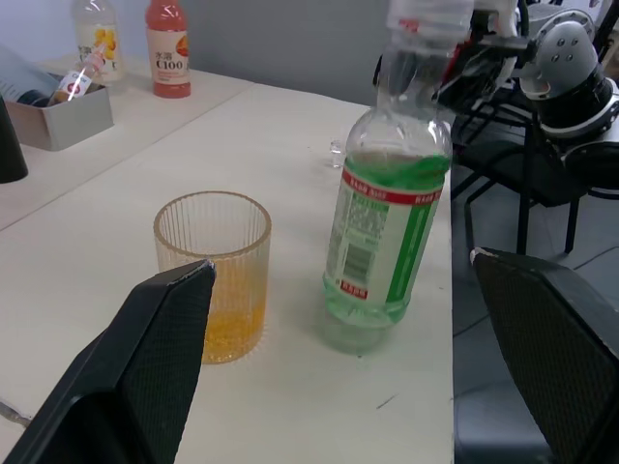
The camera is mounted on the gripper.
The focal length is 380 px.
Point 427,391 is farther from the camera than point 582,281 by 18.2 cm.
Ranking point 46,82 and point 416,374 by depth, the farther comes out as point 46,82.
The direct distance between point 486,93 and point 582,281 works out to 20.1 cm.
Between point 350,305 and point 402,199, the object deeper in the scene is point 350,305.
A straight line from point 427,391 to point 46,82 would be 56.7 cm long.
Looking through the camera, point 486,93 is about 23.8 cm away.
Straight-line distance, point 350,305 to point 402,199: 8.5 cm.
